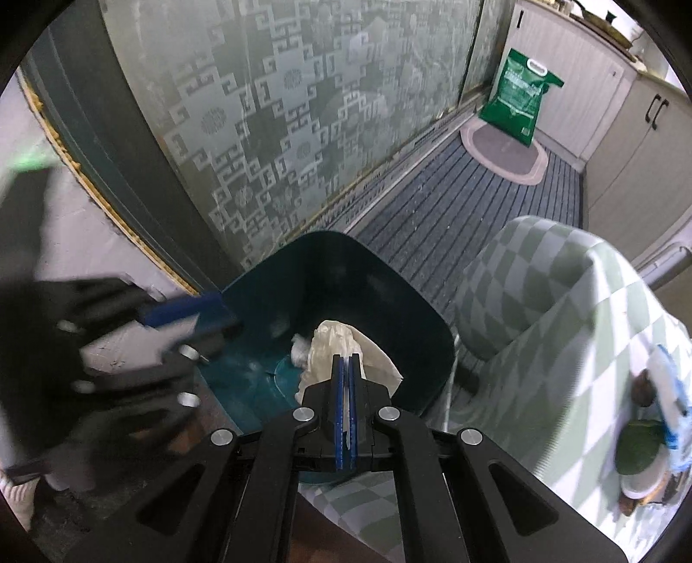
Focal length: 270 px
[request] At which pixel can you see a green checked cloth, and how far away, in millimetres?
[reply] (541, 303), 140 mm
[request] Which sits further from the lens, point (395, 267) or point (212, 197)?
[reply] Point (395, 267)
